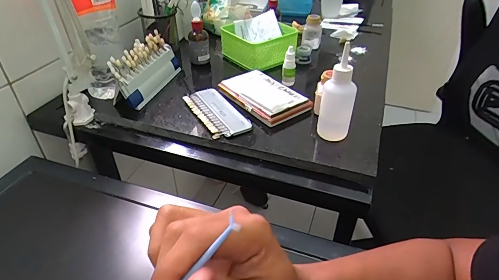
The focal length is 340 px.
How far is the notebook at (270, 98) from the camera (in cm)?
59.8
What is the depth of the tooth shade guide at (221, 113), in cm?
57.2
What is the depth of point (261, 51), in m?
0.707
